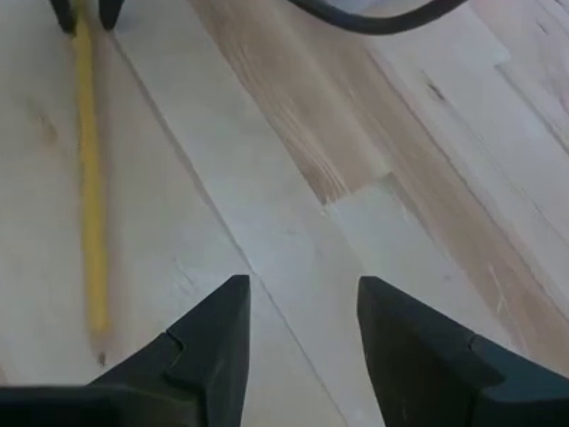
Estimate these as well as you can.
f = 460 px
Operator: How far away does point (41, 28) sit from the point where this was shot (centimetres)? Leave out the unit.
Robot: 20.0
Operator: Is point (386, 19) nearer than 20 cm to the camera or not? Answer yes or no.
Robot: No
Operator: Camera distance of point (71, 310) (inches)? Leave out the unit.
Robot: 6.2
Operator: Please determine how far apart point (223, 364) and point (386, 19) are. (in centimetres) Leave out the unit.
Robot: 25.4
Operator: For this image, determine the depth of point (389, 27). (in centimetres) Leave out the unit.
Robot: 26.8
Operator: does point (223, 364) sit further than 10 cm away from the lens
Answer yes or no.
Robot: No
